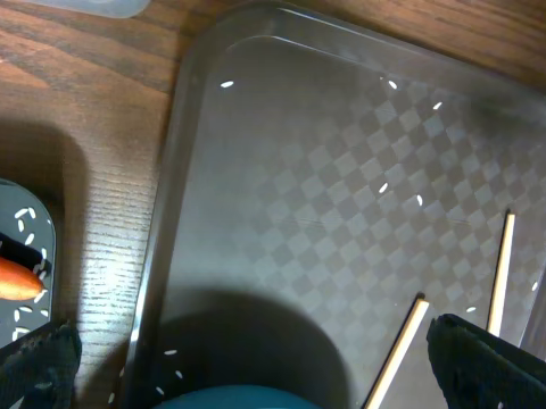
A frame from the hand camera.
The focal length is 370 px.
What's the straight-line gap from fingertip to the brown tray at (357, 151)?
The separation between the fingertips and the brown tray at (357, 151) measures 16.0 centimetres.
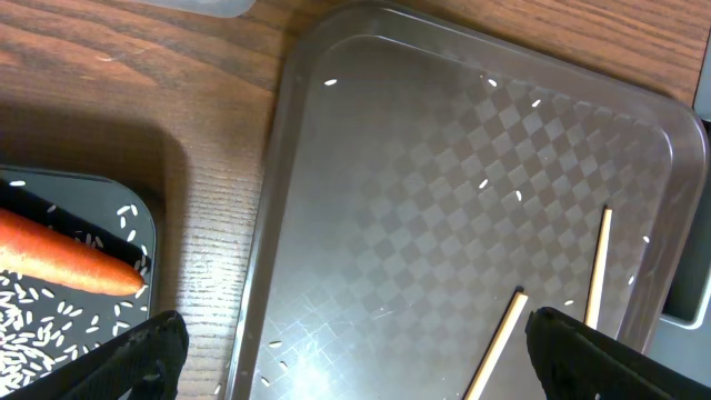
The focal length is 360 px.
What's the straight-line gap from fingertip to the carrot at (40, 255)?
The separation between the fingertips and the carrot at (40, 255) measures 16.5 centimetres.
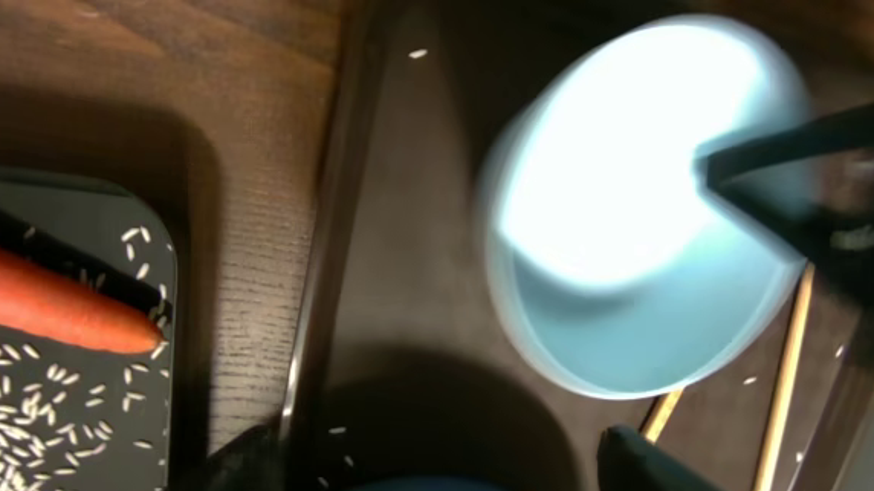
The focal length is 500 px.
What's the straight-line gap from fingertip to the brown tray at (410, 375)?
The separation between the fingertips and the brown tray at (410, 375) measures 12.6 centimetres.
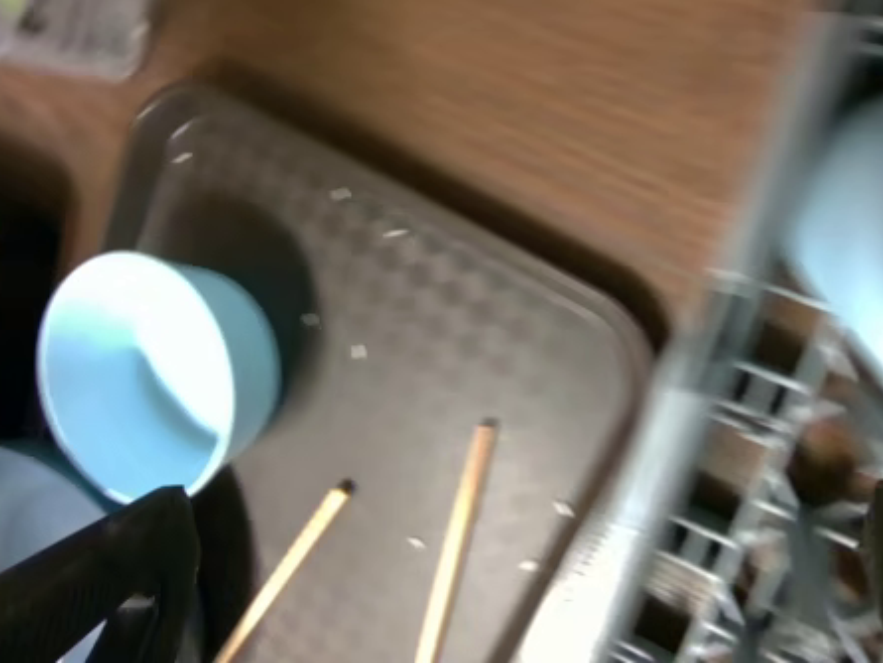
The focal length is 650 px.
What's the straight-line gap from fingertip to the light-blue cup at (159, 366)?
The separation between the fingertips and the light-blue cup at (159, 366) measures 33.2 centimetres.
